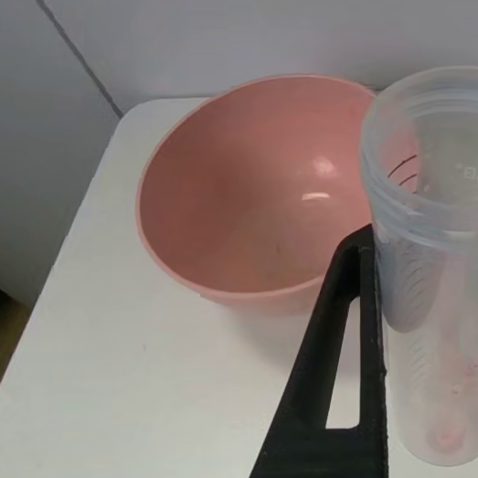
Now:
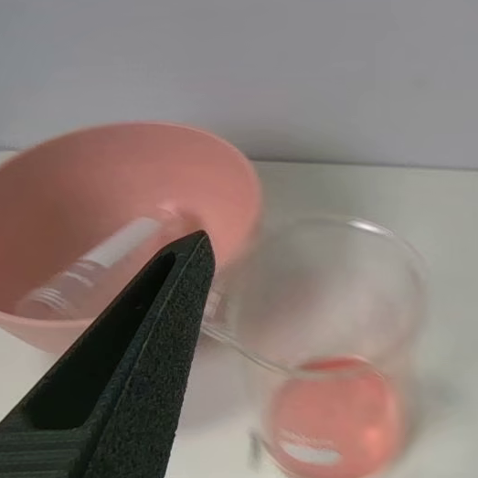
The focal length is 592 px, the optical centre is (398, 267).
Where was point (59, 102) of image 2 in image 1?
[204, 53]
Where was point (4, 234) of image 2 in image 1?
[183, 200]
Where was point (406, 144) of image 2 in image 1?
out of view
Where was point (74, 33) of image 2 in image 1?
out of view
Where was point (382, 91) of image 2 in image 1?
out of view
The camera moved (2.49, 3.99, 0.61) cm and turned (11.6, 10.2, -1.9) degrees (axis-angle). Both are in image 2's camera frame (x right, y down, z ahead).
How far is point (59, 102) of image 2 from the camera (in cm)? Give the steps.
In image 1: (204, 53)
Lens distortion: small
Without the rotation = (204, 53) rotated by (-11.6, -10.2, 1.9) degrees = (98, 162)
Disparity in y = 162 - 102 = 60 px
Pixels from centre = 162 - 267 = -105 px
Depth = (focal length * move down - pixels from centre * move ahead) / disparity = (592 * 3.99 - (-105) * 0.61) / 60 = (2362.08 - (-64.05)) / 60 = 2426.13 / 60 = 40.4 cm
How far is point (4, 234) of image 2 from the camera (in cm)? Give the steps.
In image 1: (183, 200)
Lens distortion: too large to triangulate
Depth by eye ≈ 30.7 cm
